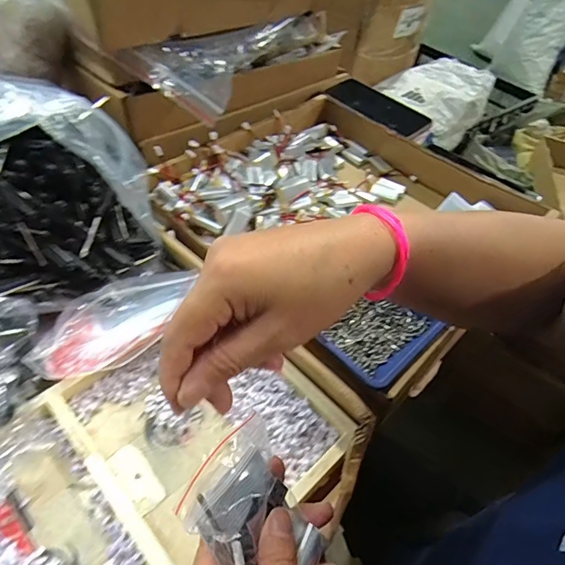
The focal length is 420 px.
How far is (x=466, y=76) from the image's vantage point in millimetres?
1274

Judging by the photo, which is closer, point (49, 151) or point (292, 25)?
point (49, 151)

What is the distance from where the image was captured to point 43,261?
37.5cm

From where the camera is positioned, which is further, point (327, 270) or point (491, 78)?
point (491, 78)

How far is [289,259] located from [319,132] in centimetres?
49.6

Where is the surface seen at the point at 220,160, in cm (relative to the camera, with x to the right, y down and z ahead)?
(-7.6, -15.0, 51.6)

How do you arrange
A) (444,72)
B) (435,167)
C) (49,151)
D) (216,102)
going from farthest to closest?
(444,72) → (435,167) → (216,102) → (49,151)

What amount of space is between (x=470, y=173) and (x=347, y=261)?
420 millimetres

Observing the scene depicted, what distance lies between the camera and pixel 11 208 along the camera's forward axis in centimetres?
35.3

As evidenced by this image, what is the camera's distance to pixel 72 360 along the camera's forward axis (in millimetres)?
349

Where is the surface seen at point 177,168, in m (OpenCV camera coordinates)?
(-0.126, -0.137, 0.501)

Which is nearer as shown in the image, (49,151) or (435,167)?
(49,151)

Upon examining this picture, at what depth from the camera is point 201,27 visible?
481mm

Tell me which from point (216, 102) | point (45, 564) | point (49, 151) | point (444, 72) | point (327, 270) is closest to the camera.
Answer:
point (327, 270)

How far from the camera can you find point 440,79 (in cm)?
129.7

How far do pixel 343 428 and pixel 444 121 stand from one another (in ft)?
3.988

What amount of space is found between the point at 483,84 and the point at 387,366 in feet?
4.131

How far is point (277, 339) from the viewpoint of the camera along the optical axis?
0.193 m

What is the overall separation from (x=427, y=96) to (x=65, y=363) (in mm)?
1310

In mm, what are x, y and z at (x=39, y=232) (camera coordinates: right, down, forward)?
(-218, -44, 374)

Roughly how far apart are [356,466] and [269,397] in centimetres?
8.8

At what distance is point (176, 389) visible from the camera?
0.198 meters

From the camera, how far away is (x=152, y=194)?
1.506 feet
